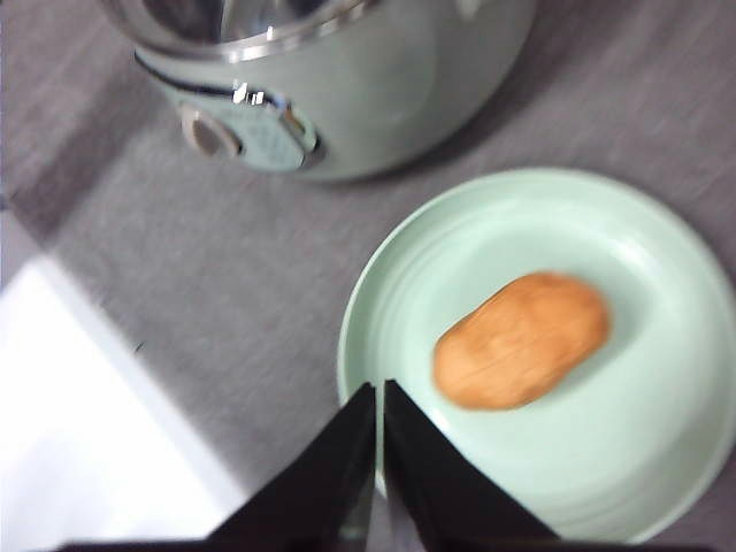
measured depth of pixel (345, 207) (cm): 35.8
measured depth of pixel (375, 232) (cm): 34.6
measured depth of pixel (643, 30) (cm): 33.0
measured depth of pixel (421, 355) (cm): 30.6
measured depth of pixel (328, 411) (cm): 31.8
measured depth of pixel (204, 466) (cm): 32.9
